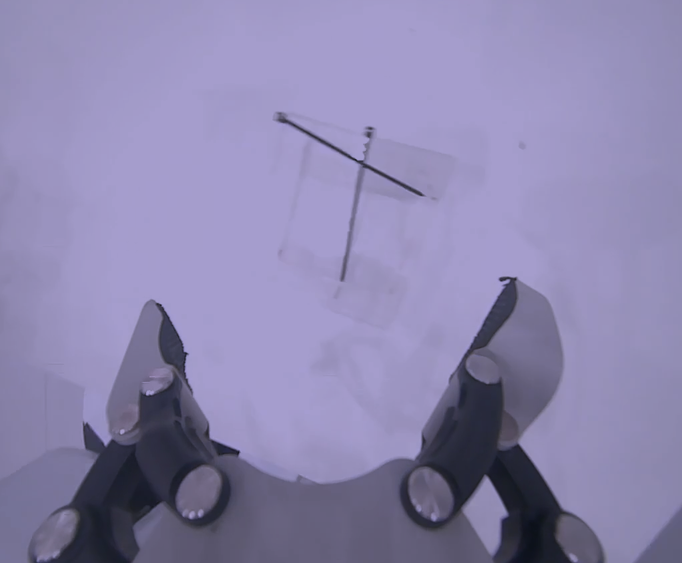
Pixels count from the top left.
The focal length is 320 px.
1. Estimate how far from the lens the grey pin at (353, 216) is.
20.6 cm
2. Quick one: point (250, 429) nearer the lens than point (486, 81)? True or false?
False
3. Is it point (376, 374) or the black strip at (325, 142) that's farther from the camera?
Point (376, 374)
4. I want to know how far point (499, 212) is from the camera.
19.5 cm
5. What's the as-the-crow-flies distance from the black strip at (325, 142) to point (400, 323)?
13.2 cm
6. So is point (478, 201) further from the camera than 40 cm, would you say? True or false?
False
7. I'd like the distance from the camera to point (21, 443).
139.9 cm
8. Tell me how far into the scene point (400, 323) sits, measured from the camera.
21.8 cm
